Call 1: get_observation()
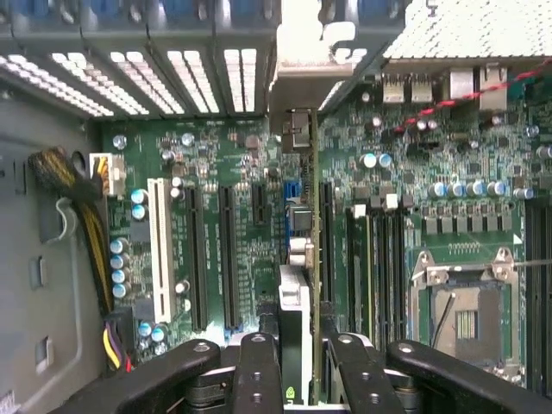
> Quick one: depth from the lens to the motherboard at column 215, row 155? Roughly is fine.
I'd say 215 millimetres.
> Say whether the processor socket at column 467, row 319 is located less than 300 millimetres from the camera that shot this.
Yep
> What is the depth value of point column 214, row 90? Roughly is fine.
About 164 millimetres.
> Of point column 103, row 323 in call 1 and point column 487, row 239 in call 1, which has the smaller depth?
Point column 103, row 323 in call 1 is closest.
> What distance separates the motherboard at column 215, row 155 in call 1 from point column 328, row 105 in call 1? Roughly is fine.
approx 76 millimetres
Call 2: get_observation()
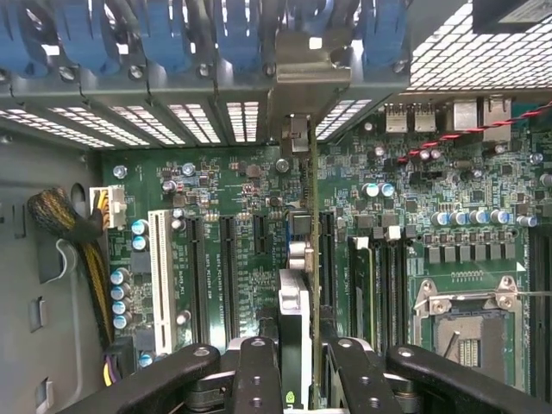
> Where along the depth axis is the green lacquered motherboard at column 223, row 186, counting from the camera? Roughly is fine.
Estimated at 213 millimetres.
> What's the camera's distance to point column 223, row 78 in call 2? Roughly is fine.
It's about 104 millimetres away.
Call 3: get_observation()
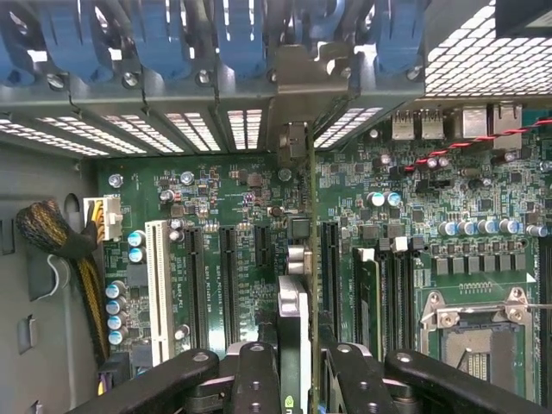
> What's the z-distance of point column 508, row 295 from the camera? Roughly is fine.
I'd estimate 220 millimetres.
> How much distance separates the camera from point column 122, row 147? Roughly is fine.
Depth: 171 millimetres.
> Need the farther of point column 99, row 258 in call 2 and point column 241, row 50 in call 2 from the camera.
Point column 99, row 258 in call 2 is the farther one.
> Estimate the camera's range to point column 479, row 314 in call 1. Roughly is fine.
The depth is 228 millimetres.
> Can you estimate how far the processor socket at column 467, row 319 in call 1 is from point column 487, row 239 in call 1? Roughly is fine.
approx 56 millimetres
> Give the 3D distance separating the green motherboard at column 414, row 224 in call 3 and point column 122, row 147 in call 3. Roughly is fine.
About 176 millimetres.
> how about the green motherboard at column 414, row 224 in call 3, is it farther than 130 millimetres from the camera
Yep
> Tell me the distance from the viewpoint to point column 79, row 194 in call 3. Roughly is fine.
Maybe 191 millimetres.
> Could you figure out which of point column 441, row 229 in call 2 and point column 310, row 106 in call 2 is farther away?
Point column 441, row 229 in call 2, it's more distant.
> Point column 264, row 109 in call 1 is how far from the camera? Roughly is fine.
203 millimetres from the camera.
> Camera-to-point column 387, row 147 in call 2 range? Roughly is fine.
The depth is 219 millimetres.
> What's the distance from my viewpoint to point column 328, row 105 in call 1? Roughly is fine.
Somewhere near 200 millimetres.
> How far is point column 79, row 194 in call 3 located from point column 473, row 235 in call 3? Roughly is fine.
Straight line: 241 millimetres.
